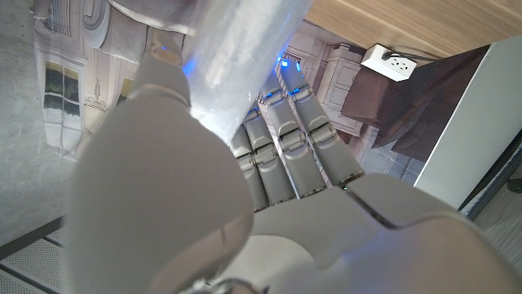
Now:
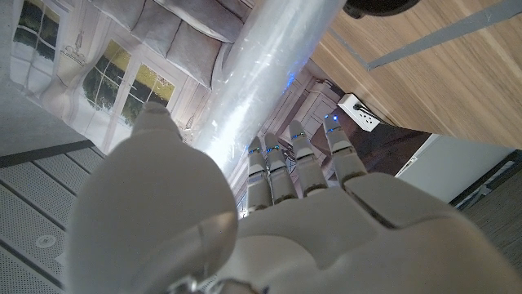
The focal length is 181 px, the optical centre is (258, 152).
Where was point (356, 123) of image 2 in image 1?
[387, 77]
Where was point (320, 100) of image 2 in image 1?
[340, 66]
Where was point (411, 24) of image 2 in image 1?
out of view
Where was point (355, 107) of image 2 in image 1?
[384, 57]
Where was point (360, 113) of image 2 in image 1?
[392, 61]
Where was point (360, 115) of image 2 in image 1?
[391, 64]
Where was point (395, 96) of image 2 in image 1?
[440, 15]
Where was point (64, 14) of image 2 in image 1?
[81, 69]
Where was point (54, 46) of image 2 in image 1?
[77, 101]
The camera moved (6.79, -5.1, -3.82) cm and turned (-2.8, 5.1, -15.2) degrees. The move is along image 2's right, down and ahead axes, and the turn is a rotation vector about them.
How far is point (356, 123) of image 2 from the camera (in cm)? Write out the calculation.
Match in image 1: (387, 77)
Lens distortion: small, but non-square pixels can throw off triangulation
Depth by eye ≈ 73.0 cm
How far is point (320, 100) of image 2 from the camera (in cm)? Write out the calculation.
Match in image 1: (340, 66)
Lens distortion: small, but non-square pixels can throw off triangulation
Depth by eye ≈ 71.9 cm
